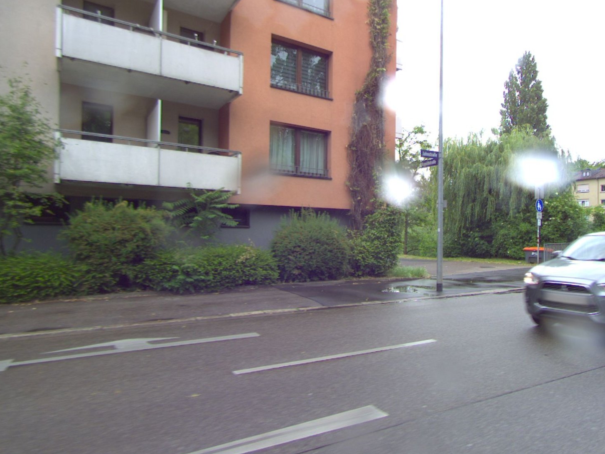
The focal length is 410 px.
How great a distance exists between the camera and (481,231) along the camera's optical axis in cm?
2430

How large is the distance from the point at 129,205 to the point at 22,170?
2.16 metres

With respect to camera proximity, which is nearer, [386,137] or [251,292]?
[251,292]

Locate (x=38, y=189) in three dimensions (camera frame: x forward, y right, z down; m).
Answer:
(10.41, -6.34, -0.87)

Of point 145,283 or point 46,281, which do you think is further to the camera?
point 145,283

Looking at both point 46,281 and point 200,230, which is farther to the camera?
point 200,230

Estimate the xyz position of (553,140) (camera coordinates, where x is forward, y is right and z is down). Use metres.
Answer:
(24.65, 15.85, -5.25)

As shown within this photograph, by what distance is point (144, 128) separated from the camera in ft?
41.0

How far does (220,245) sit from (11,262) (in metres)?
4.47

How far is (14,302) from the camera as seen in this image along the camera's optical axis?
8776 mm

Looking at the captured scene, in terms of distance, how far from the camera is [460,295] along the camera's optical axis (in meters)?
9.78

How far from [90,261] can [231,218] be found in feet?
15.8

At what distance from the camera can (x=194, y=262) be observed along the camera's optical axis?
10.5m

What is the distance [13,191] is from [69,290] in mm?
2417

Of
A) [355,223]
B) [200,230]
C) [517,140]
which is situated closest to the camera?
[200,230]

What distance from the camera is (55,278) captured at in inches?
360

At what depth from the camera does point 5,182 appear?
8705mm

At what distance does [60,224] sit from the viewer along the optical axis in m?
11.0

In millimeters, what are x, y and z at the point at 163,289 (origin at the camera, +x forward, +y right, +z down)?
(10168, -3318, 1451)

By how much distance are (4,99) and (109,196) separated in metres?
3.03

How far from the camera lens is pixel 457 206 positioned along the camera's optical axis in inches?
963

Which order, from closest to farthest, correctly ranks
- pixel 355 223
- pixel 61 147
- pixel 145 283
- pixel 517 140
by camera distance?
pixel 61 147 → pixel 145 283 → pixel 355 223 → pixel 517 140

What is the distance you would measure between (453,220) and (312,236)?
15829 millimetres
